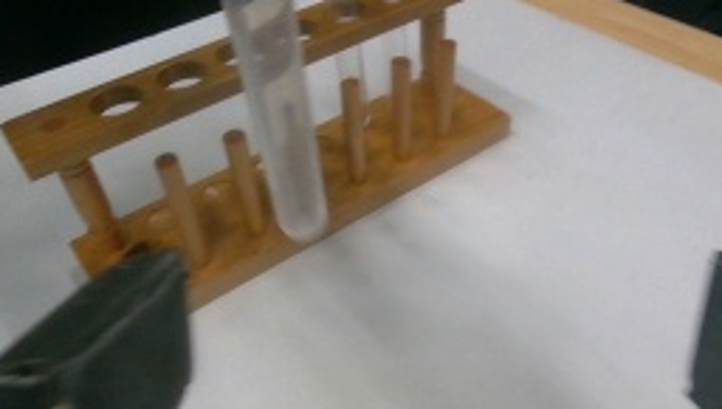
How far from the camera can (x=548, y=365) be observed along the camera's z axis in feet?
0.817

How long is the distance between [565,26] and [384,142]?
0.213 metres

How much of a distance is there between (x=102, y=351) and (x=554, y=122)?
351mm

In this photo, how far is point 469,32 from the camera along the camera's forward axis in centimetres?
47.2

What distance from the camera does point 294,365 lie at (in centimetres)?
25.9

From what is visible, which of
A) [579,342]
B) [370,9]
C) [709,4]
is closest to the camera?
[579,342]

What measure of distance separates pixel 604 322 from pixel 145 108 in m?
0.215

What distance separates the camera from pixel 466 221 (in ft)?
1.044

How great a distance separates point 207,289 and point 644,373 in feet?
0.632

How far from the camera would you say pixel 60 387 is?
0.060 meters

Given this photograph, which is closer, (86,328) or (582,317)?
(86,328)

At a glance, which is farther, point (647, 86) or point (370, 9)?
point (647, 86)

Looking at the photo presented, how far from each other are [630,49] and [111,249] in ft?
1.199

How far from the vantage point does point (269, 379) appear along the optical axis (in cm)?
25.4

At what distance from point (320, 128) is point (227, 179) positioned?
64 mm

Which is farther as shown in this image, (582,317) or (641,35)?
(641,35)

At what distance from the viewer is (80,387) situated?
62mm

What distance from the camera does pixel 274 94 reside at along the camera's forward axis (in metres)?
0.160

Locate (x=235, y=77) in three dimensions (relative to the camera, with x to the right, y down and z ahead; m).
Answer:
(-0.054, -0.055, 0.272)

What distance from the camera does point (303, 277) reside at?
0.296 meters

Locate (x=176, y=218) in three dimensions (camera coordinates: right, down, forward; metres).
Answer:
(-0.079, 0.006, 0.265)

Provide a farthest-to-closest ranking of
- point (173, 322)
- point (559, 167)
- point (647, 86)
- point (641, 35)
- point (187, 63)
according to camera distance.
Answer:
point (641, 35)
point (647, 86)
point (559, 167)
point (187, 63)
point (173, 322)

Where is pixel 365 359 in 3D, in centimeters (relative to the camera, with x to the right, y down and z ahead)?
(0.2, 6.6, 25.8)
